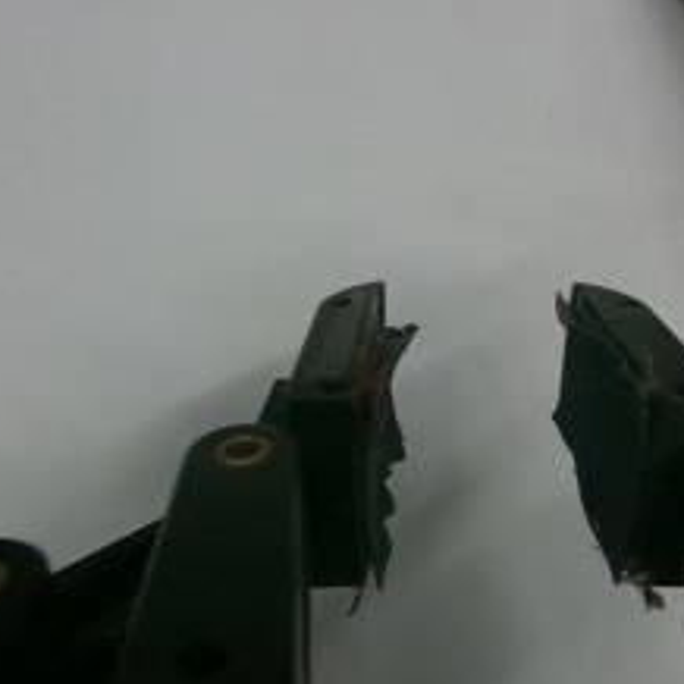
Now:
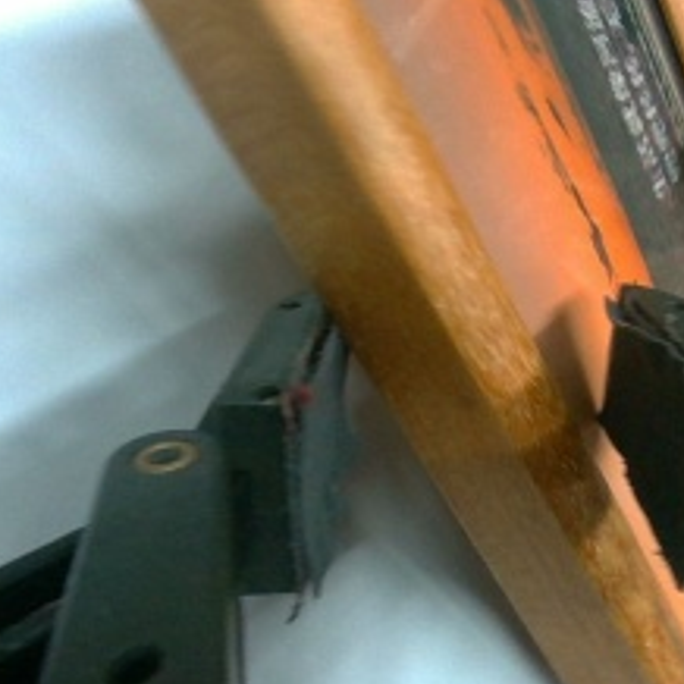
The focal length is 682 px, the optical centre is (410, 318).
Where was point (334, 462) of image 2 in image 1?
on the gripper
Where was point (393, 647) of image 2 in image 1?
out of view
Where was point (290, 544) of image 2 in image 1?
on the gripper
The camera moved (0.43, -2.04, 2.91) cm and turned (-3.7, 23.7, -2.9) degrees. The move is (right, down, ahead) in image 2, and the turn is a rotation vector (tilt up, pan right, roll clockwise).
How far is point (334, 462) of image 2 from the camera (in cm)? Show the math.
In image 1: it moves with the camera, so can't triangulate
Depth ≈ 8.8 cm
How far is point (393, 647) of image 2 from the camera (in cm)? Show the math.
In image 1: out of view, so can't triangulate
Depth ≈ 11.8 cm
